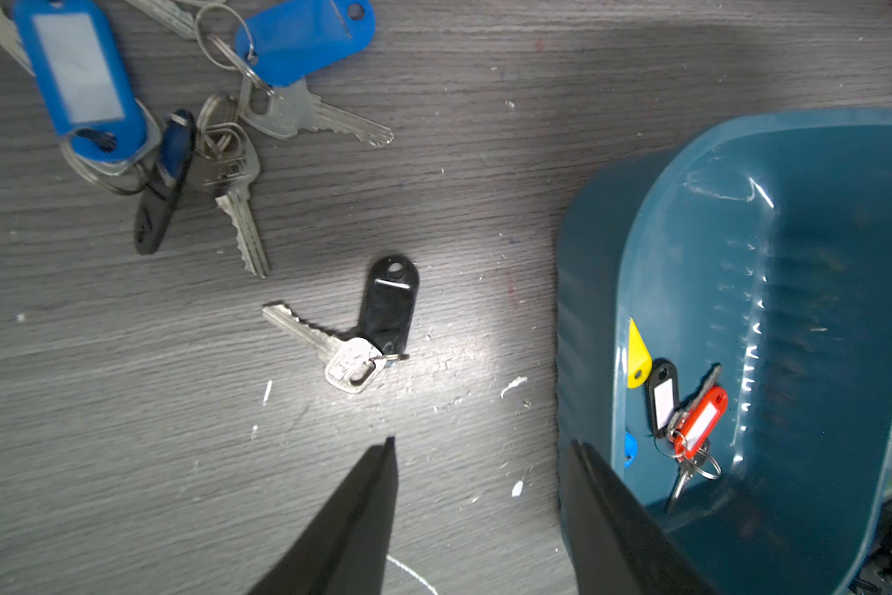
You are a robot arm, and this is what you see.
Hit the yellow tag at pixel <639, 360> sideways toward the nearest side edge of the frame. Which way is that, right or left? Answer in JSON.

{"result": "right"}

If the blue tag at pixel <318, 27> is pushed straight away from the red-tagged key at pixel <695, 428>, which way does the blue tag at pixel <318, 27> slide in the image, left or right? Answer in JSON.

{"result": "left"}

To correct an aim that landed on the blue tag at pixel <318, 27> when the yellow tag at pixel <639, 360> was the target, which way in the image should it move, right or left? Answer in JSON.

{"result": "right"}

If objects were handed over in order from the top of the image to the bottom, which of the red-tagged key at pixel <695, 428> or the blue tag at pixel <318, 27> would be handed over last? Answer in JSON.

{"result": "the red-tagged key"}

